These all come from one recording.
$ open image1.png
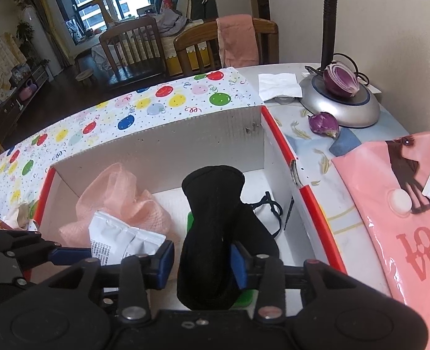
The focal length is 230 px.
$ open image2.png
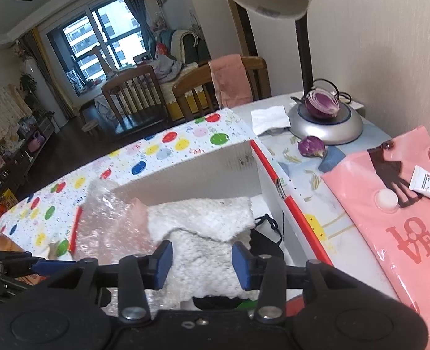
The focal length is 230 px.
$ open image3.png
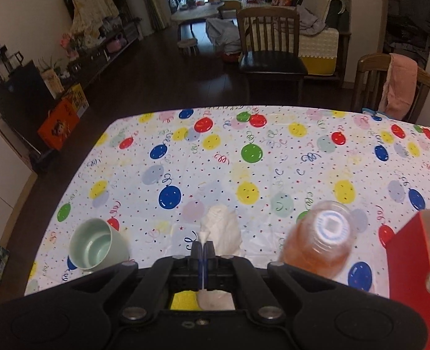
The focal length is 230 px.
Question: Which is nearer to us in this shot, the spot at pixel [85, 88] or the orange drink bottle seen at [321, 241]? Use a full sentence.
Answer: Weighing the spot at pixel [85, 88] against the orange drink bottle seen at [321, 241] for camera distance, the nearer is the orange drink bottle seen at [321, 241].

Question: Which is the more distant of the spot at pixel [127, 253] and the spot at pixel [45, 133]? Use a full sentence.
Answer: Of the spot at pixel [127, 253] and the spot at pixel [45, 133], the more remote from the camera is the spot at pixel [45, 133].

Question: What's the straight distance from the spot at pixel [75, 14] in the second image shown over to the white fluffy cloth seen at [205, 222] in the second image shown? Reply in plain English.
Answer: Straight-line distance, the spot at pixel [75, 14] in the second image shown to the white fluffy cloth seen at [205, 222] in the second image shown: 495.5 cm.

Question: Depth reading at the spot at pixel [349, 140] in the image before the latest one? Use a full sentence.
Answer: Along the camera's viewing axis, the spot at pixel [349, 140] in the image before the latest one is 39.5 cm out.

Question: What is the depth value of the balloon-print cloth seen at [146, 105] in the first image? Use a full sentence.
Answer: The balloon-print cloth seen at [146, 105] in the first image lies at roughly 47.0 cm from the camera.

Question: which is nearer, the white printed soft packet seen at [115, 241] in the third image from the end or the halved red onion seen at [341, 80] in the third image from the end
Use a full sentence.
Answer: Comparing the white printed soft packet seen at [115, 241] in the third image from the end and the halved red onion seen at [341, 80] in the third image from the end, the smaller distance from the camera belongs to the white printed soft packet.

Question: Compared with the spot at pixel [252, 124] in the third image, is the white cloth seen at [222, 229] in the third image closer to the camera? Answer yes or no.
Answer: yes

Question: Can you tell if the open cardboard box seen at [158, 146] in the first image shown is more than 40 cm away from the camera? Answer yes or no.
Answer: no

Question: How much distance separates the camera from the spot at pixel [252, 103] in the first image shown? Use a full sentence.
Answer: The photo places the spot at pixel [252, 103] in the first image shown at a depth of 41.4 cm.

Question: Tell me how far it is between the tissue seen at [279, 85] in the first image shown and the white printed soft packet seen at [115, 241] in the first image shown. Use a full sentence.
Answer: The tissue seen at [279, 85] in the first image shown and the white printed soft packet seen at [115, 241] in the first image shown are 41.8 cm apart.

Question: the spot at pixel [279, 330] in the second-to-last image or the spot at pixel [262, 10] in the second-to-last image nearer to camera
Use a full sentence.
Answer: For the spot at pixel [279, 330] in the second-to-last image versus the spot at pixel [262, 10] in the second-to-last image, closer to the camera is the spot at pixel [279, 330] in the second-to-last image.

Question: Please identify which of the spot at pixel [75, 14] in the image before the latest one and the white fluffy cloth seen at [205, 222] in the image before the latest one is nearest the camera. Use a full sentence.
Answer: Out of the spot at pixel [75, 14] in the image before the latest one and the white fluffy cloth seen at [205, 222] in the image before the latest one, closest to the camera is the white fluffy cloth seen at [205, 222] in the image before the latest one.

